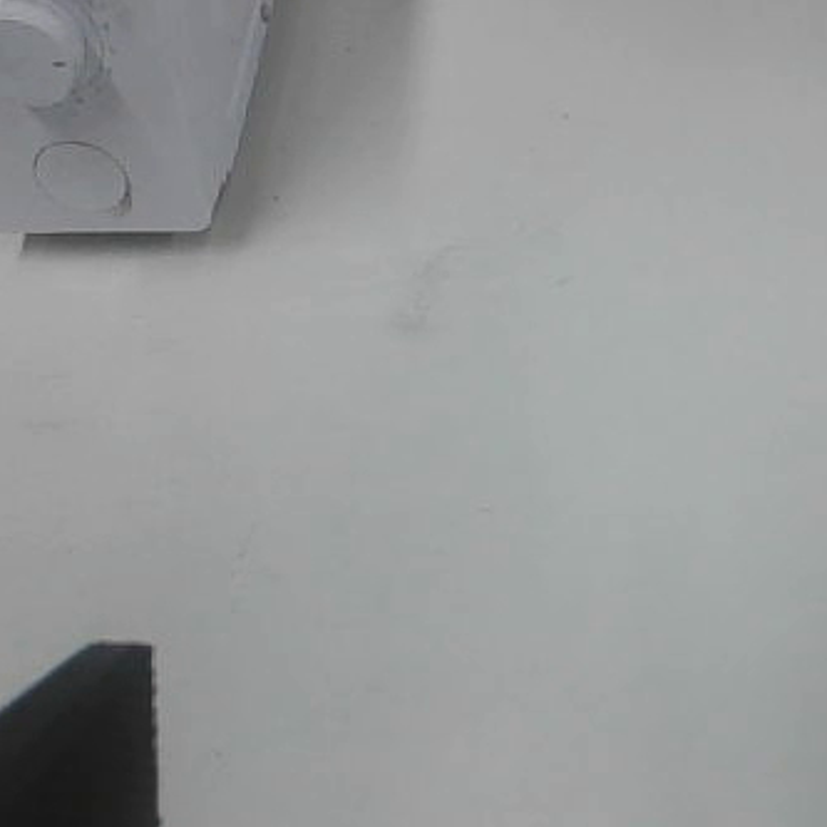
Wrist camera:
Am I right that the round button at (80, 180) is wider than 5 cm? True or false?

false

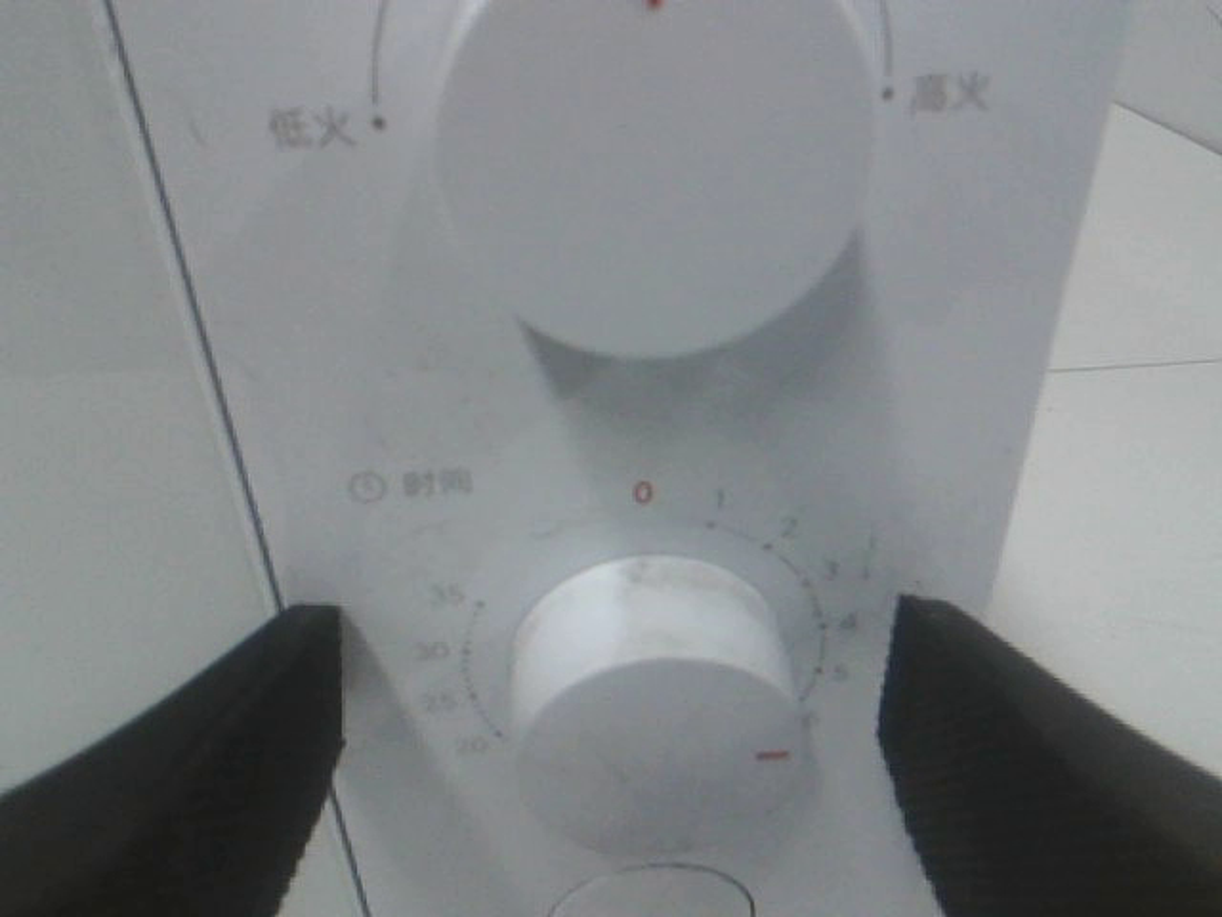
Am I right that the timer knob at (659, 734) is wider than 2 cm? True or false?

true

